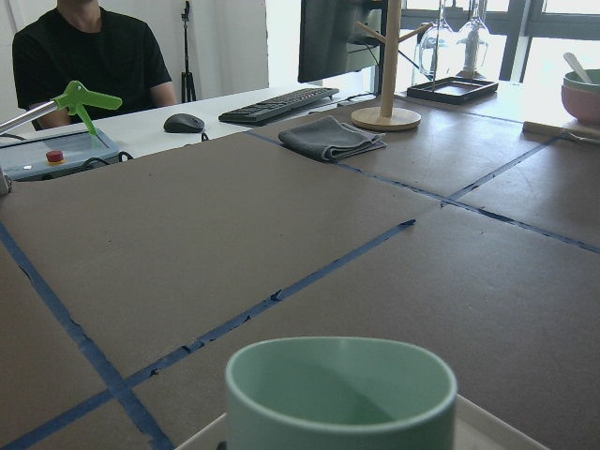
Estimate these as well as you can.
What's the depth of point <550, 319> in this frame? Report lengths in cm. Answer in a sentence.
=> From the look of it, point <550, 319> is 32.4 cm from the camera.
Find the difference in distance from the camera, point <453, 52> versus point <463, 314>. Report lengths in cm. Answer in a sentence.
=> Depth-wise, point <453, 52> exceeds point <463, 314> by 78.4 cm.
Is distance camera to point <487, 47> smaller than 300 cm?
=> yes
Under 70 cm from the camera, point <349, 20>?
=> no
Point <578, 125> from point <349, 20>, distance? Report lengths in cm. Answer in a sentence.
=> As the crow flies, point <578, 125> to point <349, 20> is 56.4 cm.
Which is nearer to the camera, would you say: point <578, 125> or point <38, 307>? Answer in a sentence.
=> In the comparison between point <578, 125> and point <38, 307>, the closer to the camera is point <38, 307>.
